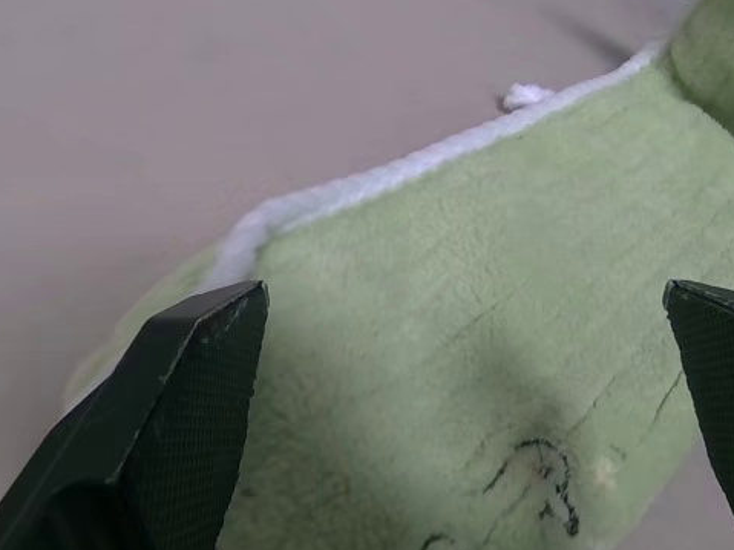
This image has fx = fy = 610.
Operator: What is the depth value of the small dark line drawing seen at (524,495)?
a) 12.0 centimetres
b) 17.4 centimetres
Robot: a
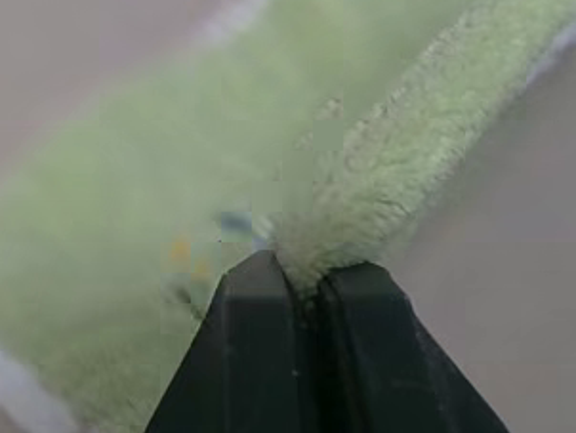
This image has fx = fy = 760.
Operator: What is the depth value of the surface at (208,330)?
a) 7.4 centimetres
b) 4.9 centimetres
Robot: a
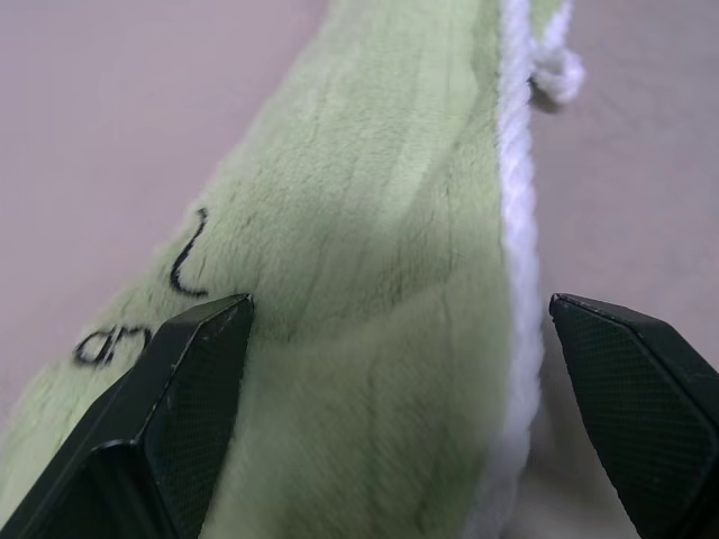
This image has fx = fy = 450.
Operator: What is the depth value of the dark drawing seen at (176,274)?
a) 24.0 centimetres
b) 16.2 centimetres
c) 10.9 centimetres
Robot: c
